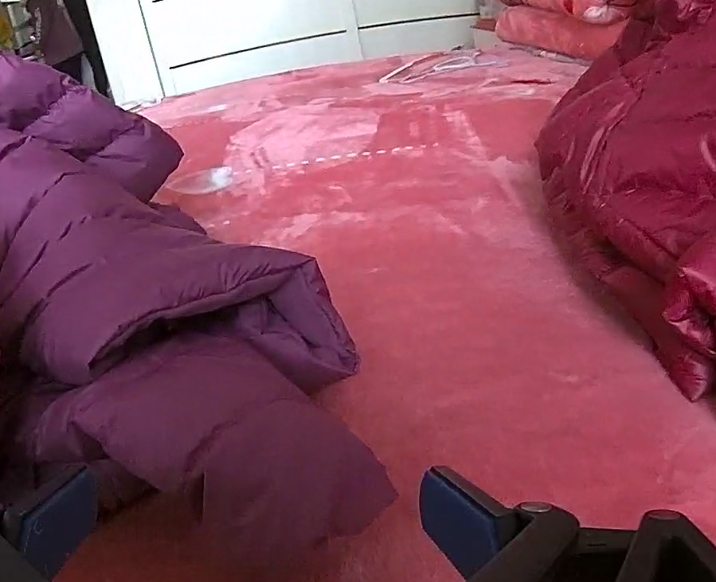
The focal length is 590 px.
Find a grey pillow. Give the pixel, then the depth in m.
I don't see the grey pillow anywhere in the frame.

Give me the range from the camera to the pink plush bed near (453, 337). Report lengths in m. Answer in a sentence.
That's 0.33 m.

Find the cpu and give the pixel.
I can't see the cpu here.

